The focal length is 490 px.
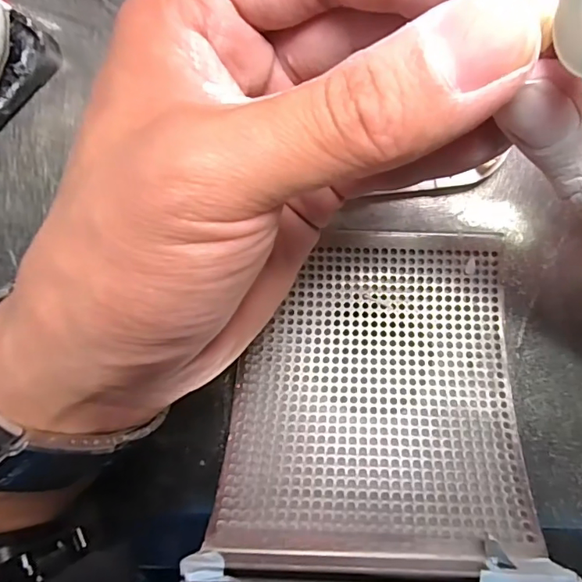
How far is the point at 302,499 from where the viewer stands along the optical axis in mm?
159

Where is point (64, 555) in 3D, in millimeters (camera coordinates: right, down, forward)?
(-71, 85, 176)

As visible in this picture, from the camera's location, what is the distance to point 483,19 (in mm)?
71

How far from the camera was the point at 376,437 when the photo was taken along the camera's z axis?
6.65 inches

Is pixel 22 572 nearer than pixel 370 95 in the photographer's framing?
No

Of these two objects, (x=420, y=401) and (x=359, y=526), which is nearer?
(x=359, y=526)

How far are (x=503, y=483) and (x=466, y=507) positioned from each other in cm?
1.5

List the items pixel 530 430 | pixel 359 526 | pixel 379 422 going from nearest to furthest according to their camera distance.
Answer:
pixel 359 526 → pixel 379 422 → pixel 530 430

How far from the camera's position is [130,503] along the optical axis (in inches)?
8.12

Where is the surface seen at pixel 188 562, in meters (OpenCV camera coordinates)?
(-0.025, 0.068, 0.135)

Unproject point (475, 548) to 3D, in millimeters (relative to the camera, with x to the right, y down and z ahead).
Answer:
(54, 74, 143)

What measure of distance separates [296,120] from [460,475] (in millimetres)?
129

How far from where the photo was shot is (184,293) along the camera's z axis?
98 millimetres

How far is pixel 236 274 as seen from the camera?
101 millimetres

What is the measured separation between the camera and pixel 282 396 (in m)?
0.180

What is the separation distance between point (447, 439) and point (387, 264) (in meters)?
0.066

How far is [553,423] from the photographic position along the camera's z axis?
0.191 metres

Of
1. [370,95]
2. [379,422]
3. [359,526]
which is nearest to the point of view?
[370,95]

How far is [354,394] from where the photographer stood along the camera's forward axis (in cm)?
17.7

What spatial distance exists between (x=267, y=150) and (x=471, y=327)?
0.126m

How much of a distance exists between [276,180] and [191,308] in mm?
32

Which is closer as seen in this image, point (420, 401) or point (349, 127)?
point (349, 127)
